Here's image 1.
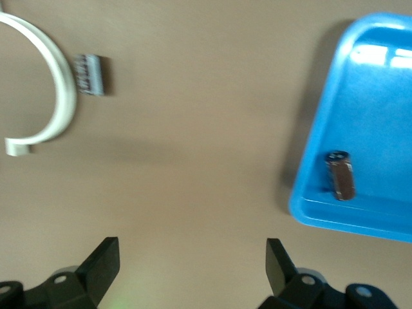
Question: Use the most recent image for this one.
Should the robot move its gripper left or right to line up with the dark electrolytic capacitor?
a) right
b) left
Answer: a)

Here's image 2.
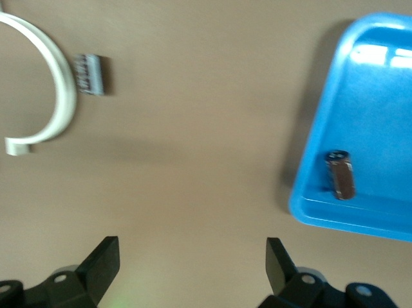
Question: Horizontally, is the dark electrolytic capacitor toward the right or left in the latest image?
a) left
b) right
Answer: b)

